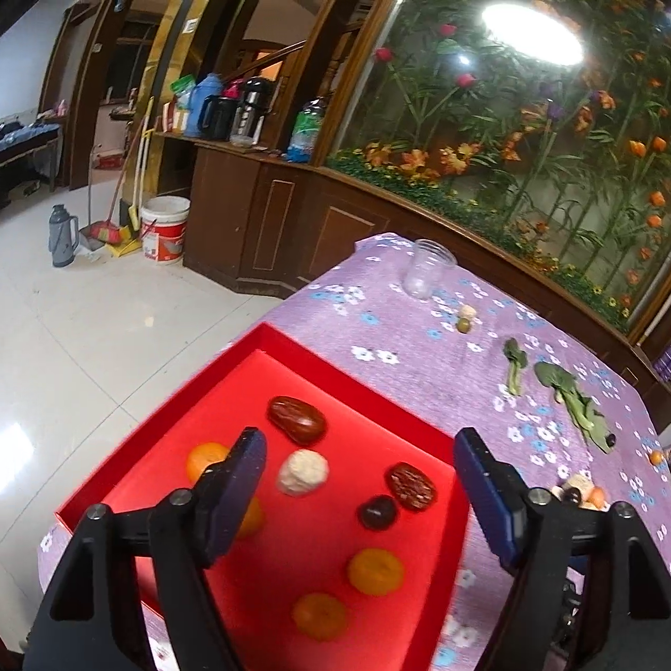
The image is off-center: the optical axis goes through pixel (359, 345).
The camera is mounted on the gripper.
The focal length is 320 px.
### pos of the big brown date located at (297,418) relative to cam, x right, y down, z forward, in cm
(-4.8, 5.4, 23.5)

